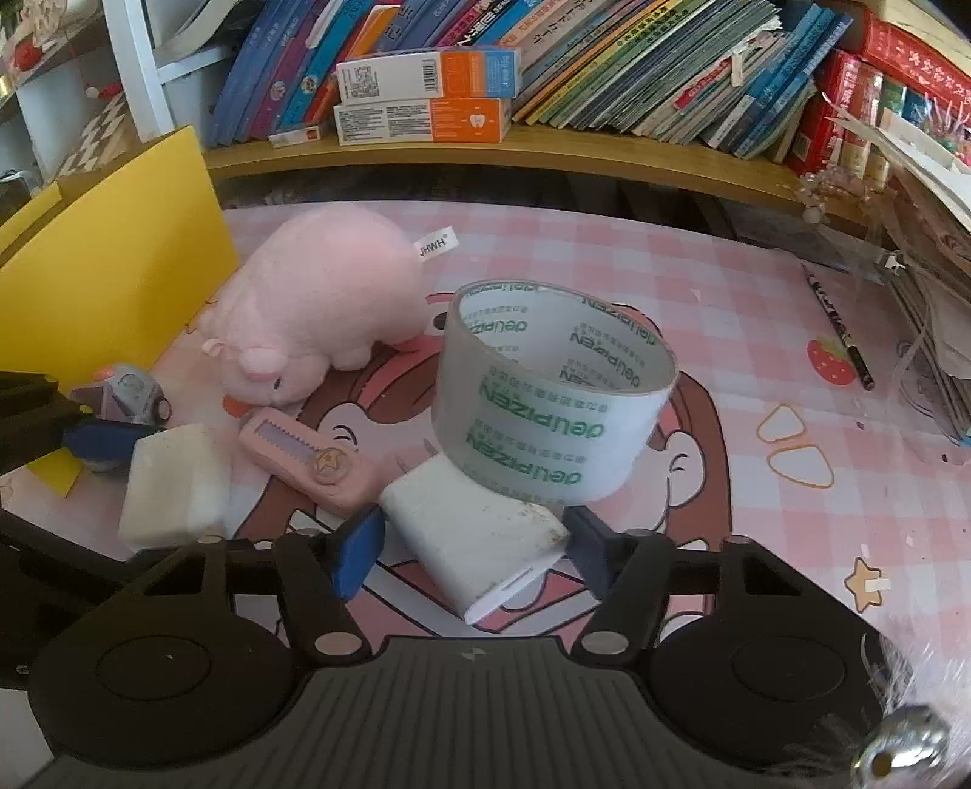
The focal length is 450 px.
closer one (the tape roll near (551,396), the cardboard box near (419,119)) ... the tape roll
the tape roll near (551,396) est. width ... 7.0 cm
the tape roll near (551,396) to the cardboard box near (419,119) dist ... 30.2 cm
